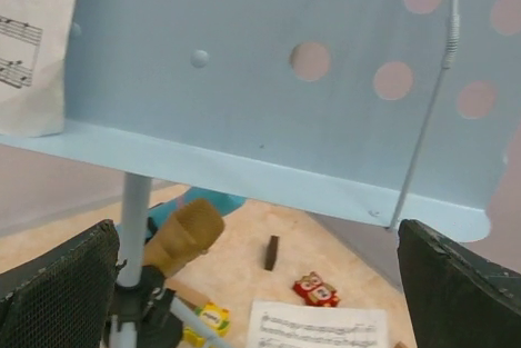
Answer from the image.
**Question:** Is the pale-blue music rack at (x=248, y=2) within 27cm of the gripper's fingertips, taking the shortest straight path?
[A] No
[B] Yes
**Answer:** B

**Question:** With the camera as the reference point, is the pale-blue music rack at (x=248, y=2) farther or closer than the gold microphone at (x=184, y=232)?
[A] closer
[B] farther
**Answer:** A

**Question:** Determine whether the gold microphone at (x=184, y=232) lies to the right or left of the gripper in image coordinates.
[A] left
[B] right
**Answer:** A

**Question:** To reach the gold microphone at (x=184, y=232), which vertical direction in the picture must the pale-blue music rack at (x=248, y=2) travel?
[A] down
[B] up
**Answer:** A

